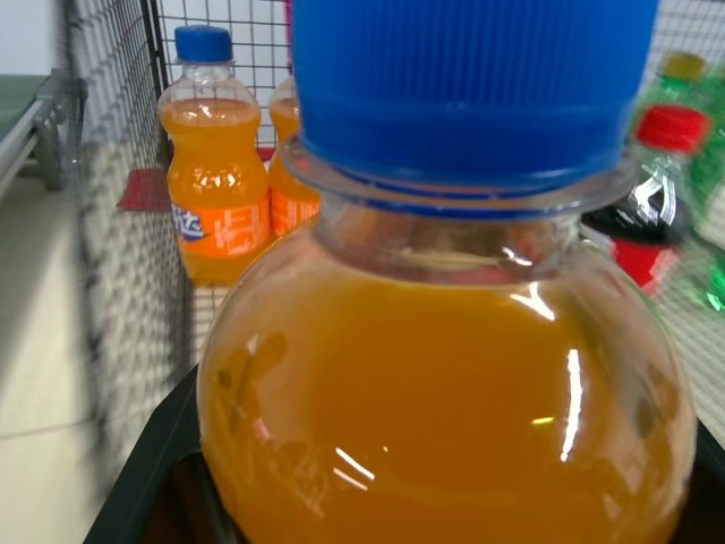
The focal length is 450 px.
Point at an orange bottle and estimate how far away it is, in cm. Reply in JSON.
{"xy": [210, 113], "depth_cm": 25.3}
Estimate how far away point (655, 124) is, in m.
0.209
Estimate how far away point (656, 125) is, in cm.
20.9
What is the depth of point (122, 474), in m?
0.068
